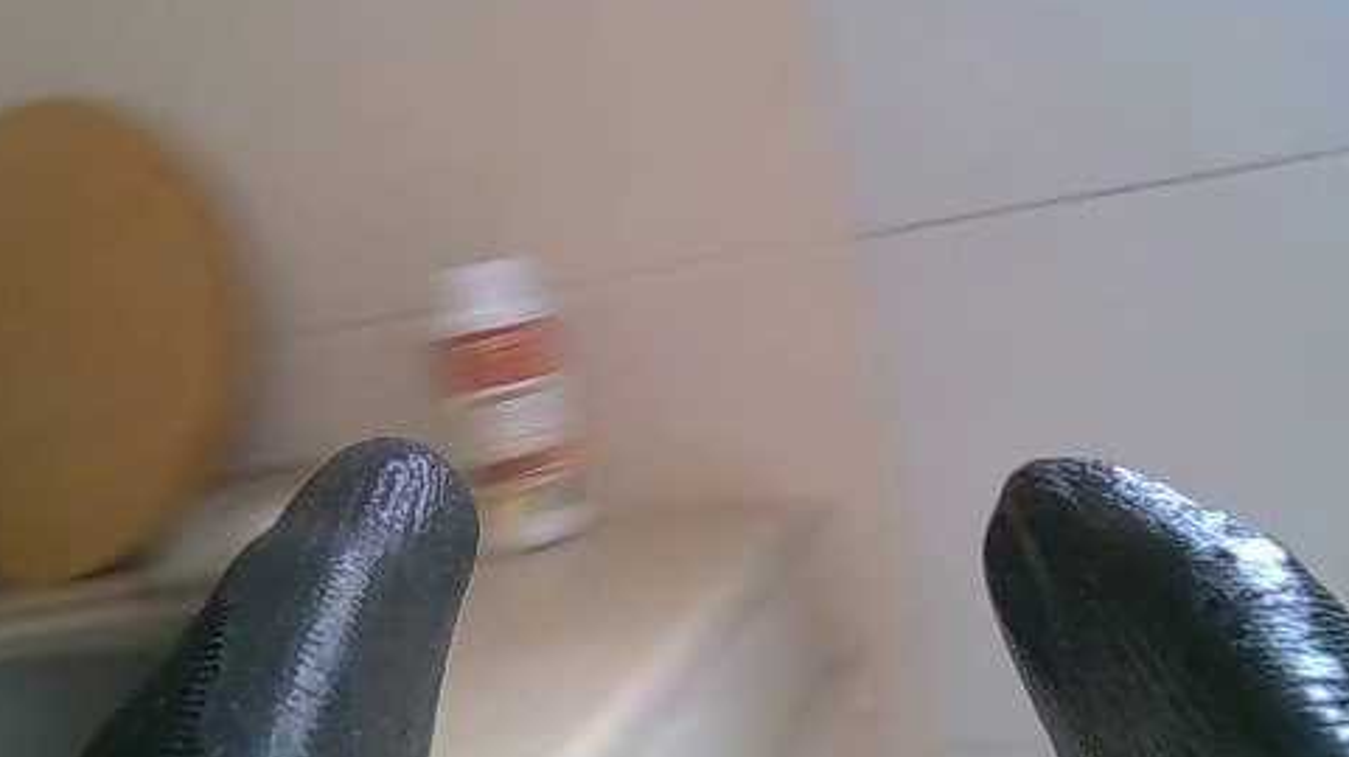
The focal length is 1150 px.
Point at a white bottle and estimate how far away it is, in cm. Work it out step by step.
Location: (500, 346)
Edge pixels: (451, 415), (567, 394)
Size in pixels = sqrt((567 - 451)^2 + (415 - 394)^2) = 118 px
Actual size: about 6.2 cm
Depth = focal length * actual size / size in pixels = 1150 * 6.2 / 118 = 60.4 cm
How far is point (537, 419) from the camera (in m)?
0.568
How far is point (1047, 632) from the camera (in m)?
0.090
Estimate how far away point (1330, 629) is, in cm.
6.7
